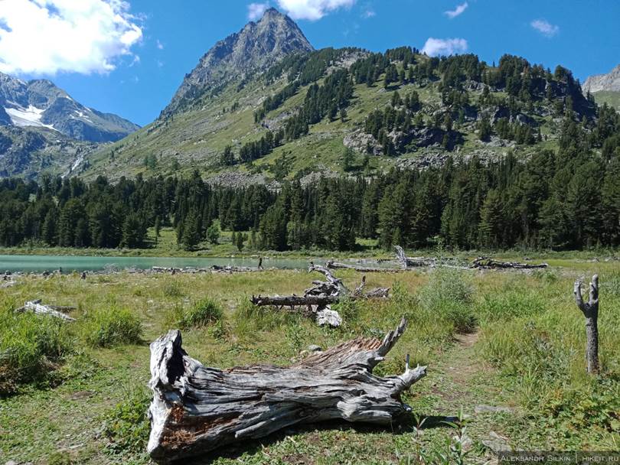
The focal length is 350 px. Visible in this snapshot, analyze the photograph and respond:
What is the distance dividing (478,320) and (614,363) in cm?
600

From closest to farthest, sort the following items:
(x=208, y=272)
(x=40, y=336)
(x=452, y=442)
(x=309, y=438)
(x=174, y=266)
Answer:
(x=452, y=442) < (x=309, y=438) < (x=40, y=336) < (x=208, y=272) < (x=174, y=266)

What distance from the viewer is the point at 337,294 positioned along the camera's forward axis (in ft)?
50.3

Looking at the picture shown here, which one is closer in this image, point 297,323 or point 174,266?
point 297,323

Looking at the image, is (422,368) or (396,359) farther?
(396,359)

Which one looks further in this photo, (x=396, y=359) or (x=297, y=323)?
(x=297, y=323)

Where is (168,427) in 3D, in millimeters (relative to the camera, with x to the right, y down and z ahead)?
(-1936, 2671, 4789)

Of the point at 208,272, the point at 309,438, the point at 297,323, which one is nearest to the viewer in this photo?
the point at 309,438

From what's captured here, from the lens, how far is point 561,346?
8.24m

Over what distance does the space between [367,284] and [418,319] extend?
13.6 metres

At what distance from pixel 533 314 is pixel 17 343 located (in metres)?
15.2

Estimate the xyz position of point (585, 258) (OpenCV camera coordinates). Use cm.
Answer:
(4520, 433, 5722)

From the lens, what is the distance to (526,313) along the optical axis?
42.2 ft

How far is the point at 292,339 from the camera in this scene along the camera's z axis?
35.0 ft

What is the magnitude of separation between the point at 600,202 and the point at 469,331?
82.5m

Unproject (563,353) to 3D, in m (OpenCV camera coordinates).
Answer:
(5.52, 2.64, 7.61)

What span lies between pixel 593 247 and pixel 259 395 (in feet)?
279

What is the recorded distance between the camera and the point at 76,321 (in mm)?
11922

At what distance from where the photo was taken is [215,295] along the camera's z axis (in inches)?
801

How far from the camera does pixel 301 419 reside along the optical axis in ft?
18.9

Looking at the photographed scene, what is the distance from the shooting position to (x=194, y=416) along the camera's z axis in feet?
16.2

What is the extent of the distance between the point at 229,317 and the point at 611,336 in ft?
39.9

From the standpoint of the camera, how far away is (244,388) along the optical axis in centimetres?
554
